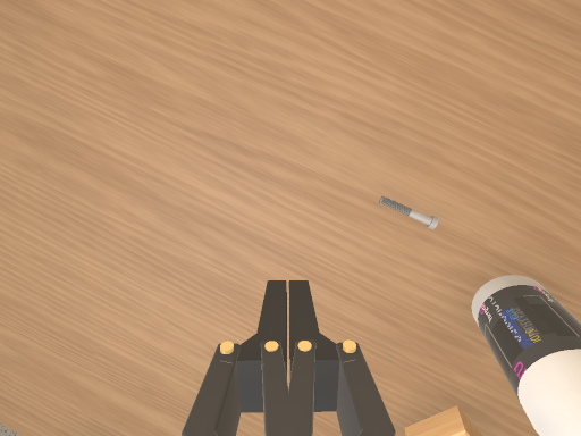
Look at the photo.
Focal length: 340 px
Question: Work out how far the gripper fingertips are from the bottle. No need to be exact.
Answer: 14 centimeters from the fingertips.

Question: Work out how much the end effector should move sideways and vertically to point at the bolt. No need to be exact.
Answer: 9 centimeters to the right and 1 centimeter up.

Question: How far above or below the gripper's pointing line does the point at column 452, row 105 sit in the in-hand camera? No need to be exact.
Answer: You need 9 centimeters up.

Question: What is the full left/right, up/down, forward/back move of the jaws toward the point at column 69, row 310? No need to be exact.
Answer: Roughly 22 centimeters to the left, 11 centimeters down and 15 centimeters forward.

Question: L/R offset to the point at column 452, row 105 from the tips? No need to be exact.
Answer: Around 11 centimeters to the right.

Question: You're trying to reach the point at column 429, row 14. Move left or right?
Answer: I'm going with right.

